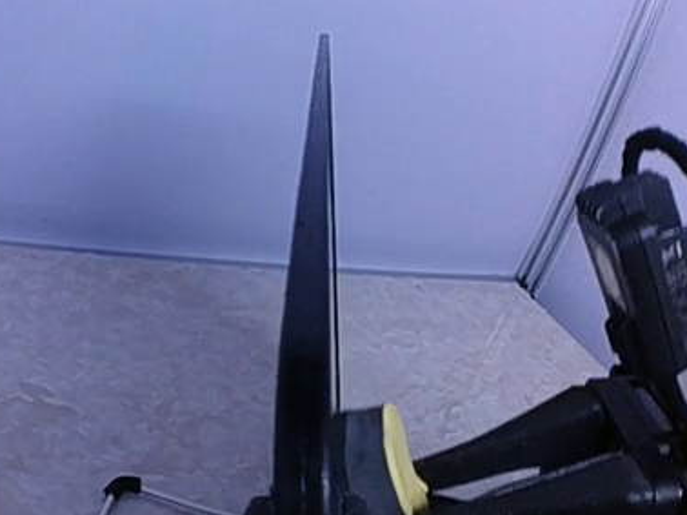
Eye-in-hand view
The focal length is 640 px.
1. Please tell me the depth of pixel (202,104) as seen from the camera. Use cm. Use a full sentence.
From the lens, pixel (202,104) is about 61.7 centimeters away.
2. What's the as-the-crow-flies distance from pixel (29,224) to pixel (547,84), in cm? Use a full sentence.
The straight-line distance between pixel (29,224) and pixel (547,84) is 65.5 centimeters.
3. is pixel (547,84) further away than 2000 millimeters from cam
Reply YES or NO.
NO
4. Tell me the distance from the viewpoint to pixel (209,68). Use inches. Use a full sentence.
Pixel (209,68) lies at roughly 23.6 inches from the camera.
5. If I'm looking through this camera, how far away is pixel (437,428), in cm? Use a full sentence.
The camera sees pixel (437,428) at a depth of 56.7 centimeters.
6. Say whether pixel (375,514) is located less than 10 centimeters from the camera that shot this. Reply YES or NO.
NO
